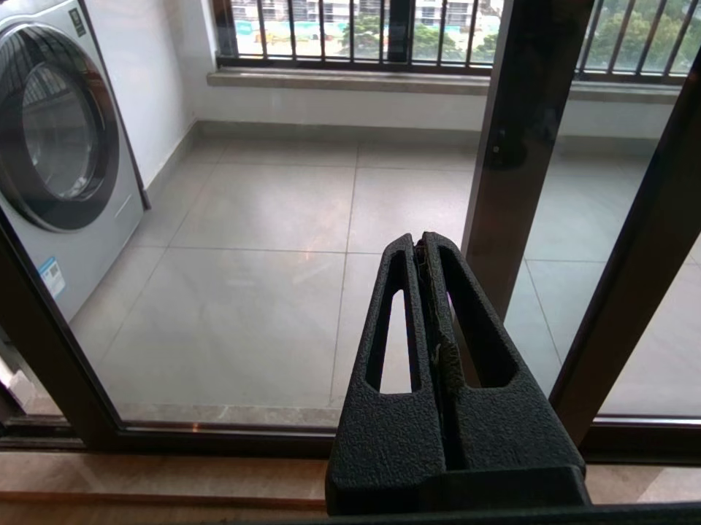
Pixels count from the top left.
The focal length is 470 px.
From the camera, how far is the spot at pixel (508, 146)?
Roughly 55.5 cm from the viewpoint.
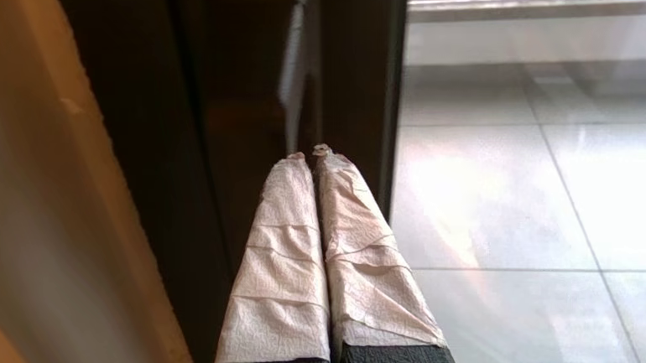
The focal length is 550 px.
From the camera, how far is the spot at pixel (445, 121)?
Roughly 183.0 cm from the viewpoint.
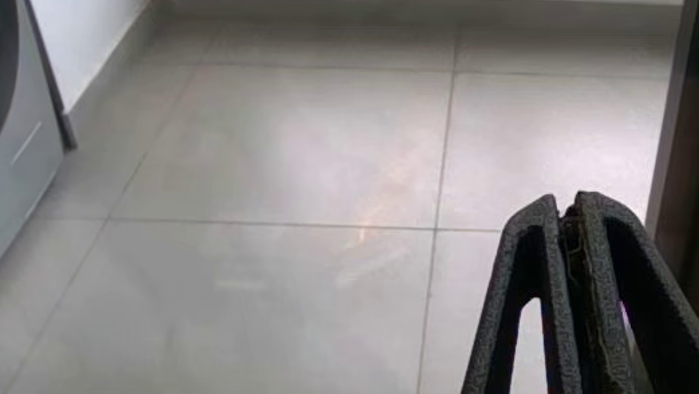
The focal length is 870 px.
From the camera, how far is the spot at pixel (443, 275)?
Roughly 150.1 cm from the viewpoint.
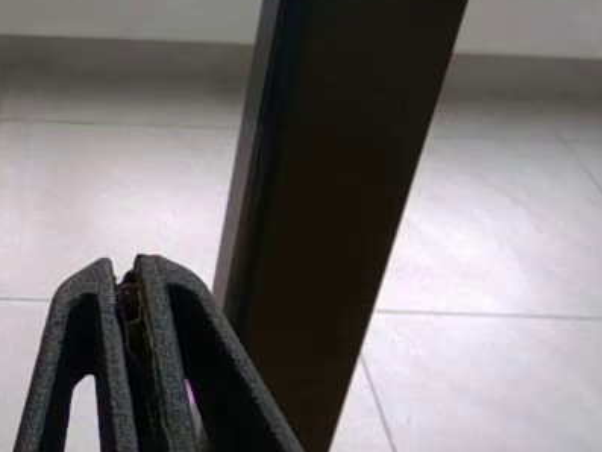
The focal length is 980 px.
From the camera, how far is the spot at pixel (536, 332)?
Roughly 170.9 cm from the viewpoint.
